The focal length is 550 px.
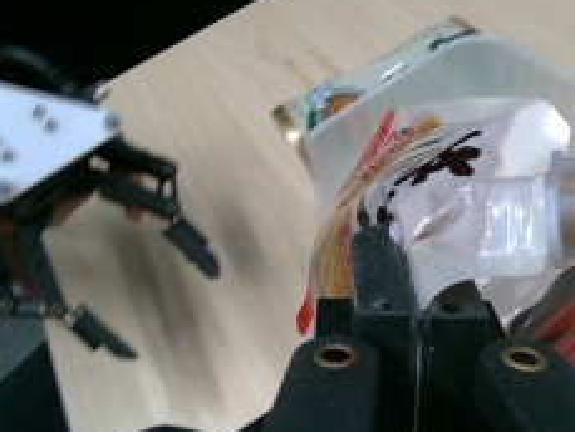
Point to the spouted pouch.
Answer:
(440,194)

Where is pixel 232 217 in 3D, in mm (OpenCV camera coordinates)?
(-39, 1, 403)

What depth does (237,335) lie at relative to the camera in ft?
1.13

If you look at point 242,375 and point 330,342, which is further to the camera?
point 242,375

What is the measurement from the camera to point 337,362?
6.9 centimetres

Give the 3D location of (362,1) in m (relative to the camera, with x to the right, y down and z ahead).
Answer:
(0.072, -0.201, 0.510)

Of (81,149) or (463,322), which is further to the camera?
(81,149)

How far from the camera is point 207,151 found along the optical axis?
0.45 metres

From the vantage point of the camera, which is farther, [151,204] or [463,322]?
[151,204]

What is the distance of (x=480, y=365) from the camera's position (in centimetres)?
6.7

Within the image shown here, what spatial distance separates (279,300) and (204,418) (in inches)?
3.23

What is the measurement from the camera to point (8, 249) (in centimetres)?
28.7

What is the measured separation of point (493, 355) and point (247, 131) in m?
0.40

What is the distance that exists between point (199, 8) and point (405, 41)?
1.046 feet

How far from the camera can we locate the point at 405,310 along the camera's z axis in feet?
0.24

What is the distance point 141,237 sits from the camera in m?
0.42

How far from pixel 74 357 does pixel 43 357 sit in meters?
0.07

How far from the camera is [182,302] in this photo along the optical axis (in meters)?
0.37
